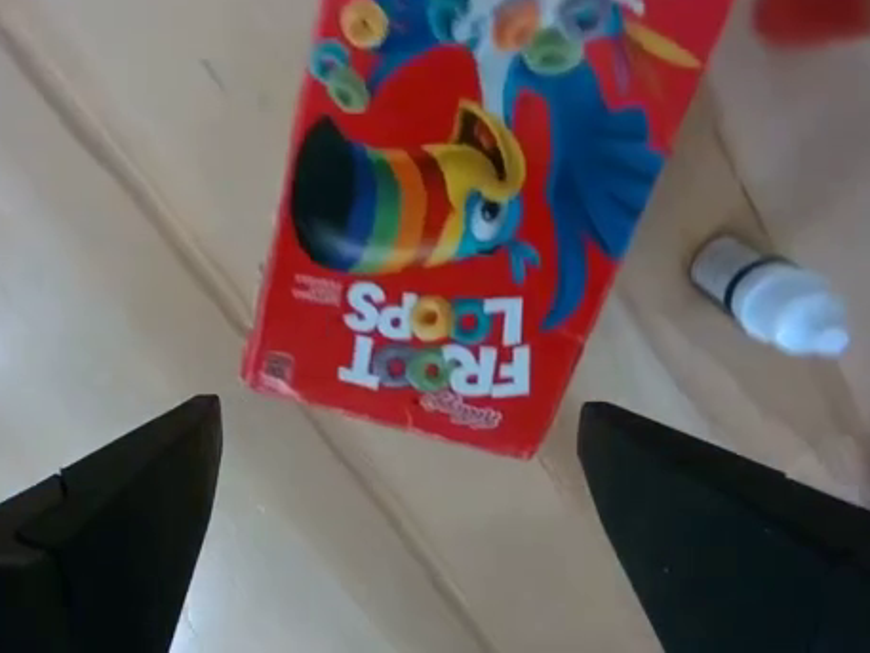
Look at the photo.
jaw tips to the small white-capped bottle at column 768, row 294 forward along the gripper's axis:
32mm
sideways and up-down TCP shift to the small white-capped bottle at column 768, row 294:
83mm right; 14mm up
